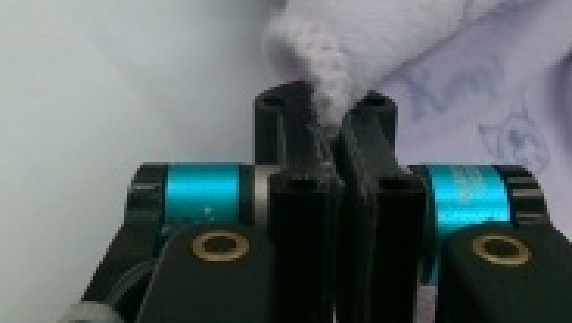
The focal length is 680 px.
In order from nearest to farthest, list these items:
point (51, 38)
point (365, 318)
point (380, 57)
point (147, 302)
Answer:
1. point (147, 302)
2. point (365, 318)
3. point (380, 57)
4. point (51, 38)

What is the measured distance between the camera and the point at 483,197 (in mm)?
84

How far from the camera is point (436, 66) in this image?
0.550 ft

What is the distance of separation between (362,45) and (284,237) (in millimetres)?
51

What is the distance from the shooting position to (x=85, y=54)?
174 mm

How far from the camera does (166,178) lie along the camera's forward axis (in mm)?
86

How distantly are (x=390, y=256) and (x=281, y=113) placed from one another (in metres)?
0.029

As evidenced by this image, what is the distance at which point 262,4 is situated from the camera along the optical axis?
19.9 centimetres

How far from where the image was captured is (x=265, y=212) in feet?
0.275

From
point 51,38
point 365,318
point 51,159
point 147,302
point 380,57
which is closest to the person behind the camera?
point 147,302

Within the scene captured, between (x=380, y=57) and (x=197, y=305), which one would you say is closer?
(x=197, y=305)

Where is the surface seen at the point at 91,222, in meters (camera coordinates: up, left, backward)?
(-0.013, 0.043, -0.147)

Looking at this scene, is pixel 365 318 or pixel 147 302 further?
pixel 365 318

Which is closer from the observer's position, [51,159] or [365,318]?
[365,318]

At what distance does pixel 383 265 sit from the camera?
81mm

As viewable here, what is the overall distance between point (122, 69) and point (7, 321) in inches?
2.77

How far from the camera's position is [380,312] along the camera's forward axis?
8.3 centimetres

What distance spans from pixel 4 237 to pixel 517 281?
0.357 ft

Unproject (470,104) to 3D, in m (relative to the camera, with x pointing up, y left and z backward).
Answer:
(0.015, -0.046, -0.172)

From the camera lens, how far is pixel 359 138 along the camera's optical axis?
0.305ft

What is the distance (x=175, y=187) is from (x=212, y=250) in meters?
0.016

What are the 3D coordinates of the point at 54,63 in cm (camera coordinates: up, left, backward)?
(2.5, 6.0, -17.0)
